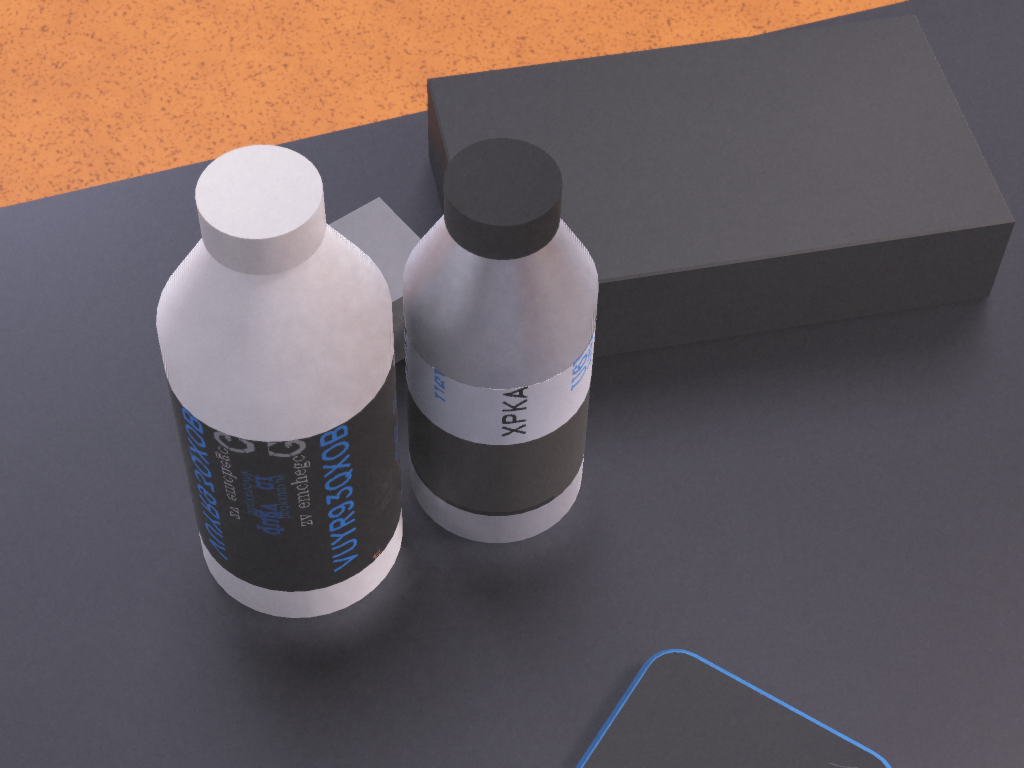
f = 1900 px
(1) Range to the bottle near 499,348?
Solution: Looks like 49.4 cm.
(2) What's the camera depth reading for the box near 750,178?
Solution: Approximately 60.6 cm.
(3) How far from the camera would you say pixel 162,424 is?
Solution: It's about 59.1 cm away.
